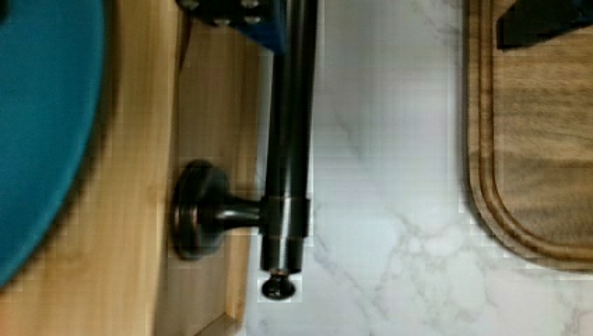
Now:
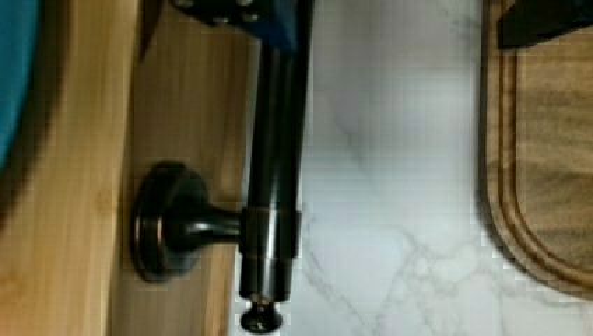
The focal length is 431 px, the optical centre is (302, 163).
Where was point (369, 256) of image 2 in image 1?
[369, 238]
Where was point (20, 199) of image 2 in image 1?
[83, 194]
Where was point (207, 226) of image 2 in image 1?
[232, 212]
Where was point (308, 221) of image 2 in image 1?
[314, 208]
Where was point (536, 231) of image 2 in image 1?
[513, 211]
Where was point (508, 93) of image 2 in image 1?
[486, 92]
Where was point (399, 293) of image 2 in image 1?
[395, 268]
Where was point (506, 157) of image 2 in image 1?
[486, 148]
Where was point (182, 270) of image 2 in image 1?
[213, 249]
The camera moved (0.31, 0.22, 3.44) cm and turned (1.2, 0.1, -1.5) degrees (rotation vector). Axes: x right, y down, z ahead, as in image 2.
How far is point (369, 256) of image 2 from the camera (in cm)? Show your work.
Same point in image 1: (369, 238)
Lens distortion: small
With the camera's turn undone = (369, 238) rotated by (-1.2, -0.1, 1.5) degrees = (366, 249)
Parallax in y = 249 - 256 = -7 px, too small to triangulate
Depth by eye ≈ 25.1 cm
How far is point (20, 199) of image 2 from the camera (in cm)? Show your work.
Same point in image 1: (83, 194)
Lens distortion: small
With the camera's turn undone = (83, 194) rotated by (-1.2, -0.1, 1.5) degrees = (81, 197)
Parallax in x = 81 - 20 = 61 px
Pixels from centre = 81 - 302 = -221 px
Depth = (focal length × move right - pixels from centre × move ahead) / parallax = (431 × 0.31 - (-221) × 3.44) / 61 = (133.61 - (-760.24)) / 61 = 893.85 / 61 = 14.7 cm
